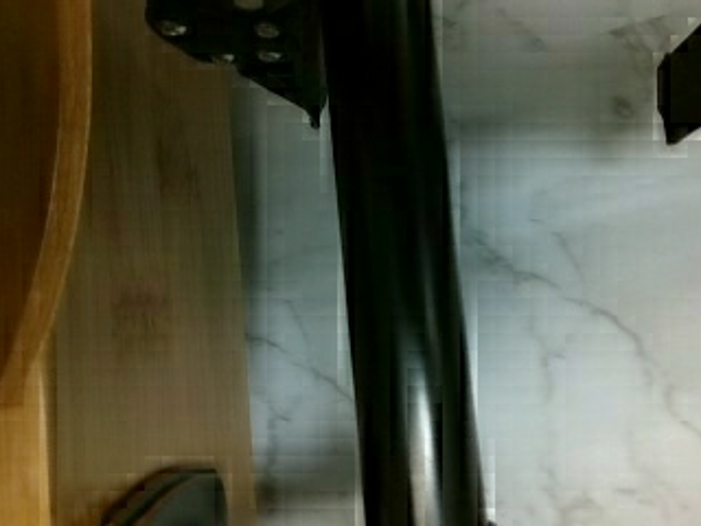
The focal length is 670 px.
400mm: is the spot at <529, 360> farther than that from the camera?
nope

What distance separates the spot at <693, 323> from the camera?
195mm

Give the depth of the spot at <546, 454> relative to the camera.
198mm

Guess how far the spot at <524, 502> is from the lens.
198mm

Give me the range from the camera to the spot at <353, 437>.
208mm

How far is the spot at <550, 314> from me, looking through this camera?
202mm

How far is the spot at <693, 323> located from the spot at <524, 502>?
71mm

